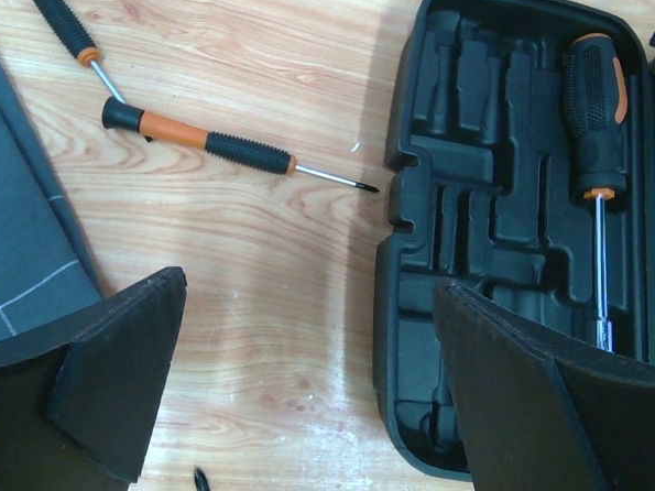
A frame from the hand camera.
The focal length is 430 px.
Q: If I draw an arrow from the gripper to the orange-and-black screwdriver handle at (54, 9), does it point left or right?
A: Left
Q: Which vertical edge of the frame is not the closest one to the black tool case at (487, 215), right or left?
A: Left
